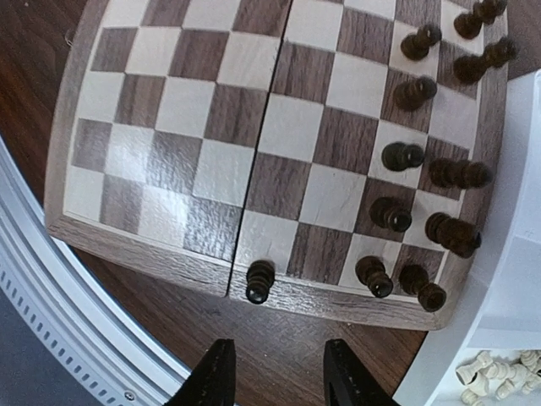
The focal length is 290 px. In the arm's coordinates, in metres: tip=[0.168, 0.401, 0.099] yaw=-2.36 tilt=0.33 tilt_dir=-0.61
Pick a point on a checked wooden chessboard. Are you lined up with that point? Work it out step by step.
Checked wooden chessboard: at (224, 128)
Going straight down, the gripper lands at: (285, 290)
Offset right in the picture ≈ -0.029 m
Offset up in the picture ≈ 0.087 m
Picture right, in the arm's axes = (cos(yaw), sin(yaw)) = (cos(-2.36), sin(-2.36)) = (-0.710, -0.704)
Picture up, in the arm's axes = (-sin(yaw), cos(yaw)) = (0.704, -0.710)
Move = offset right * picture right + offset up * picture up = -0.029 * (-0.710, -0.704) + 0.087 * (0.704, -0.710) = (0.082, -0.041) m
Goal = tip + move = (0.168, 0.401) + (0.082, -0.041) = (0.250, 0.360) m
Distance to move = sqrt(0.082^2 + (-0.041)^2) = 0.092 m
Lined up (within 0.02 m)? 0.092 >= 0.02, so no
